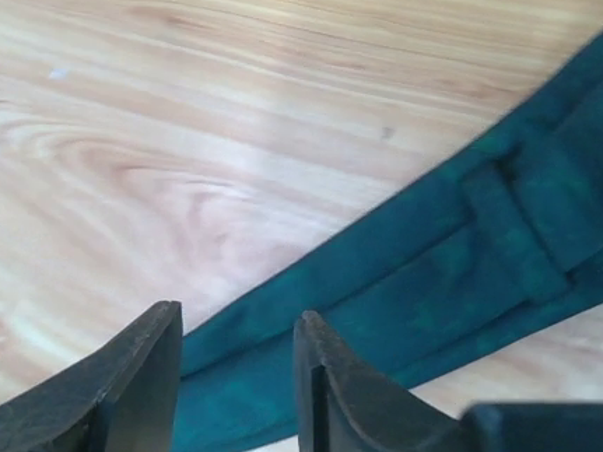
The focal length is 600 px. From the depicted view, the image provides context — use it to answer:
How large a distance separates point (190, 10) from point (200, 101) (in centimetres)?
3.8

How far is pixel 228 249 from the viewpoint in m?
0.246

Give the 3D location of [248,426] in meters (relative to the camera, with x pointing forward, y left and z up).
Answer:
(0.230, 0.021, -0.078)

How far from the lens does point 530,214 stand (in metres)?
0.191

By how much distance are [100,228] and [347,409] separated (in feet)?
0.696

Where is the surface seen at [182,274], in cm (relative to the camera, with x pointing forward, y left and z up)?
(25.4, 5.1, -2.1)

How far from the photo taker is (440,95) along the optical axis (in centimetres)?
21.7

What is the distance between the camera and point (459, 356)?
213 mm

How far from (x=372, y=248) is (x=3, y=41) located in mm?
205

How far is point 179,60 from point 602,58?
0.511 ft

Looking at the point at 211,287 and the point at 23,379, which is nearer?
the point at 211,287

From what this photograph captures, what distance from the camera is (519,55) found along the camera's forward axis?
0.208 metres

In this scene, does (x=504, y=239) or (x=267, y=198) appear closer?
(x=504, y=239)

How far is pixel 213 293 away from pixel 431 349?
9.2cm

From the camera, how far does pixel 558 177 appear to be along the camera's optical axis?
185mm

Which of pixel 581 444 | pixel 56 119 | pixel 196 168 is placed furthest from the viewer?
pixel 56 119

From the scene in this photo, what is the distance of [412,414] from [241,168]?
0.175 meters

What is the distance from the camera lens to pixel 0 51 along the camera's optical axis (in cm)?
28.3

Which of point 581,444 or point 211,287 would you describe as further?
point 211,287

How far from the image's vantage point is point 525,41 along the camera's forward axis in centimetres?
20.7

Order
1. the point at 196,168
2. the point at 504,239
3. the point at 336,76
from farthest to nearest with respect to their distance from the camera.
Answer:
1. the point at 196,168
2. the point at 336,76
3. the point at 504,239

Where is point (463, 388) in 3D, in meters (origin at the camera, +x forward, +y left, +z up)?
(0.218, -0.058, -0.058)

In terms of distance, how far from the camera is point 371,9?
22.3 centimetres
